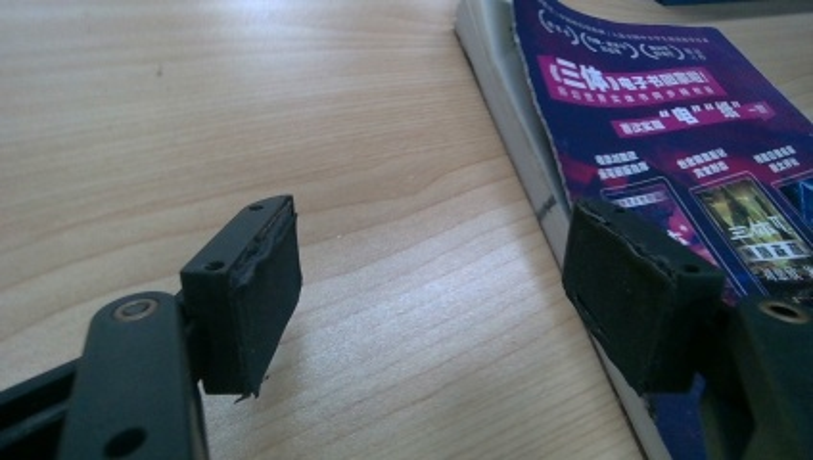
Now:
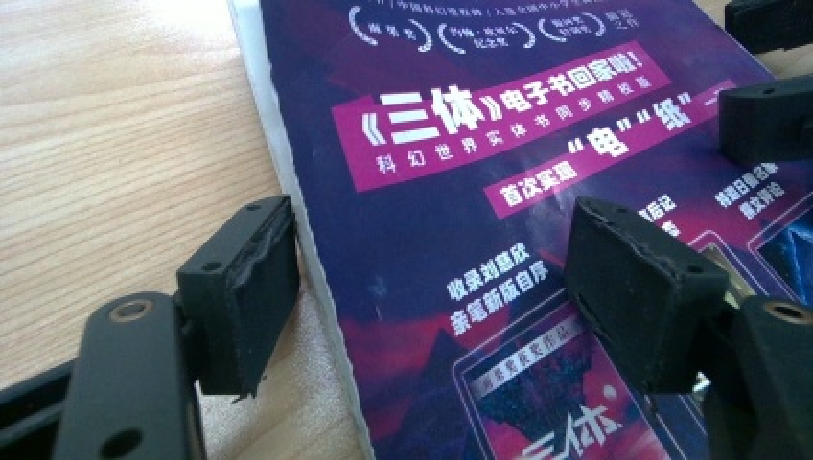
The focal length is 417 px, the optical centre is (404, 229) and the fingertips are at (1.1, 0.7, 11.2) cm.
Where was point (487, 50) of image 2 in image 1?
[609, 54]
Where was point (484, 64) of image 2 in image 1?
[607, 60]
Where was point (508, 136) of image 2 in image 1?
[623, 100]
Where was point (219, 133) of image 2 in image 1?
[443, 67]
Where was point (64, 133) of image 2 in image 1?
[355, 48]
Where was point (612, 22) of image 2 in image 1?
[688, 54]
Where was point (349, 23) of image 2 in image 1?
[539, 18]
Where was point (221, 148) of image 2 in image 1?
[445, 75]
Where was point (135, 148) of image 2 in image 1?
[397, 64]
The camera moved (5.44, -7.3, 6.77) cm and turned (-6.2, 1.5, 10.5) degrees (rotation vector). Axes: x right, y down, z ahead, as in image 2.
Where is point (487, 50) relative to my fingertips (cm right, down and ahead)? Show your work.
Match in image 1: (609, 54)
Lens distortion: small
With the camera's turn undone = (609, 54) rotated by (6.2, -1.5, -10.5) degrees = (566, -35)
Disparity in y = -35 - 50 = -85 px
Pixels from centre = -35 - 229 = -264 px
Depth = (focal length * move down - pixels from centre * move ahead) / disparity = (417 * (-7.3) - (-264) * 6.77) / (-85) = (-3044.1 - (-1787.28)) / (-85) = -1256.82 / (-85) = 14.8 cm
Right of the camera = (x - centre x) * depth / focal length = (487 - 404) * 14.8 / 417 = 2.9 cm
Down from the camera = (y - centre y) * depth / focal length = (50 - 229) * 14.8 / 417 = -6.4 cm
Offset = (right, down, depth) - fingertips = (2.9, -6.4, 14.8) - (1.1, 0.7, 11.2) = (1.8, -7.1, 3.6) cm
Between the fingers? no
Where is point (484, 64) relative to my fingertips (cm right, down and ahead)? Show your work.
Match in image 1: (607, 60)
Lens distortion: small
With the camera's turn undone = (607, 60) rotated by (6.2, -1.5, -10.5) degrees = (565, -28)
Disparity in y = -28 - 64 = -92 px
Pixels from centre = -28 - 229 = -257 px
Depth = (focal length * move down - pixels from centre * move ahead) / disparity = (417 * (-7.3) - (-257) * 6.77) / (-92) = (-3044.1 - (-1739.89)) / (-92) = -1304.21 / (-92) = 14.2 cm
Right of the camera = (x - centre x) * depth / focal length = (484 - 404) * 14.2 / 417 = 2.7 cm
Down from the camera = (y - centre y) * depth / focal length = (64 - 229) * 14.2 / 417 = -5.6 cm
Offset = (right, down, depth) - fingertips = (2.7, -5.6, 14.2) - (1.1, 0.7, 11.2) = (1.6, -6.3, 3.0) cm
Between the fingers? no
